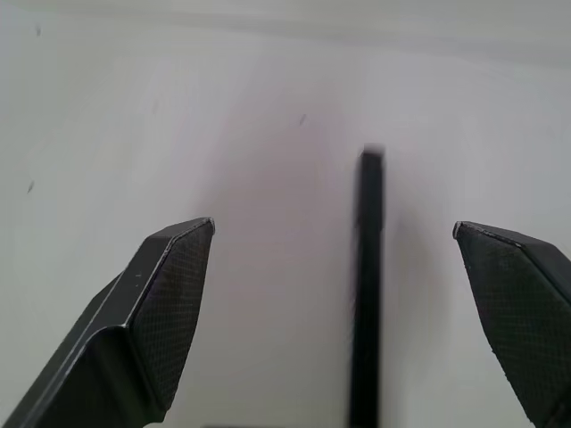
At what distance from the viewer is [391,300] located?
0.122m

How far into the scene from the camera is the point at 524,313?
0.071 metres

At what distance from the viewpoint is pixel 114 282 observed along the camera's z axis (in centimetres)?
6.6

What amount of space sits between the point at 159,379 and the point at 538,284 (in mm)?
76

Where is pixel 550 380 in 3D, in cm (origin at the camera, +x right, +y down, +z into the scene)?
(5.0, 3.1, 6.4)

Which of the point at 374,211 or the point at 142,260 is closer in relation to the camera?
the point at 142,260

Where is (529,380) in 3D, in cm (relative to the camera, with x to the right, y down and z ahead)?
(4.9, 3.3, 6.9)

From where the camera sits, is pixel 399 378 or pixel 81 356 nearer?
pixel 81 356

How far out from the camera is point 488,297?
3.36 inches

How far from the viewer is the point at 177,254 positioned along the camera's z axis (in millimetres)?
76

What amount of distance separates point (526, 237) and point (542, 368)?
0.094ft

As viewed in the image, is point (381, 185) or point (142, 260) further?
point (381, 185)

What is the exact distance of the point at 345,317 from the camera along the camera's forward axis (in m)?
0.121

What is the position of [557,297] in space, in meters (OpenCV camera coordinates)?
(0.050, 0.015, 0.063)

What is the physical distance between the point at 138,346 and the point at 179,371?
1.9 cm

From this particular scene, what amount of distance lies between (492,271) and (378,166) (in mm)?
73

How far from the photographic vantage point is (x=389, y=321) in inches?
4.67

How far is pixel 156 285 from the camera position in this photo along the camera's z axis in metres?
0.066

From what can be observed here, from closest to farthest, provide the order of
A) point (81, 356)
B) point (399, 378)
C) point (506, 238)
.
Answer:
point (81, 356) → point (506, 238) → point (399, 378)

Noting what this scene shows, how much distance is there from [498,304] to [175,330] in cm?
7.3

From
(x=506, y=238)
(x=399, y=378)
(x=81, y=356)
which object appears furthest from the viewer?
(x=399, y=378)

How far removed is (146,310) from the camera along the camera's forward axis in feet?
0.206

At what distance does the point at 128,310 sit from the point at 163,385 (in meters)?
0.020
